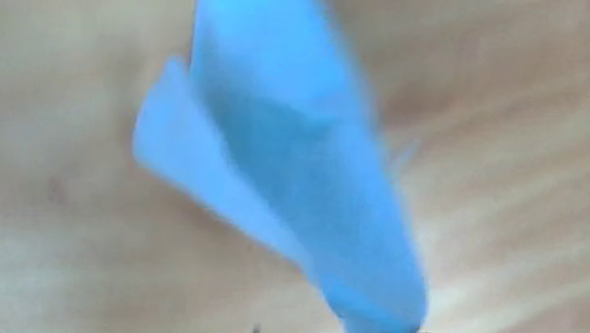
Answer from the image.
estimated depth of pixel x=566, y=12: 251 mm.
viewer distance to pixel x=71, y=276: 233 mm.
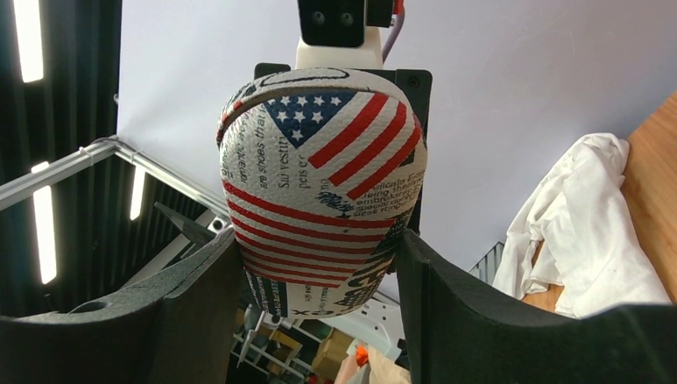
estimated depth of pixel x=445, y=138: 710 mm.
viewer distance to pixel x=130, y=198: 3465 mm.
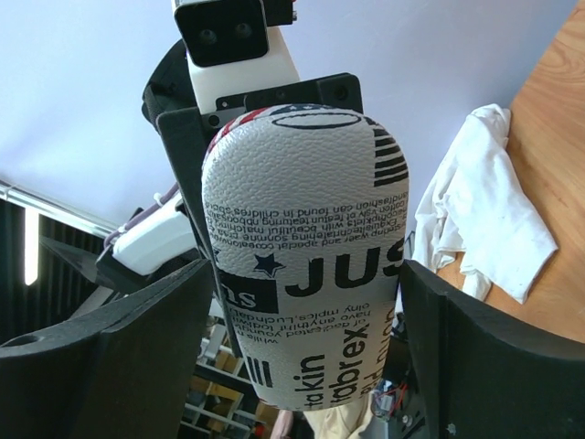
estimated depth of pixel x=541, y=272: 372 mm.
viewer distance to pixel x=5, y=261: 3156 mm.
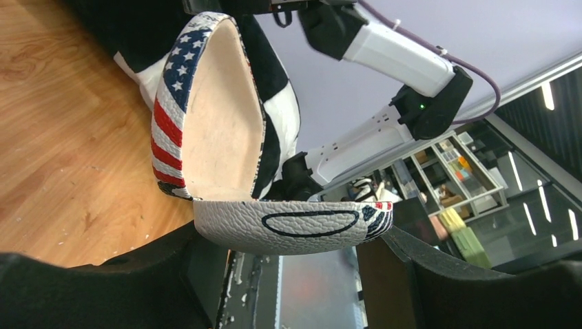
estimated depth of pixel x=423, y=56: 404 mm.
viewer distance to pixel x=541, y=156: 3779 mm.
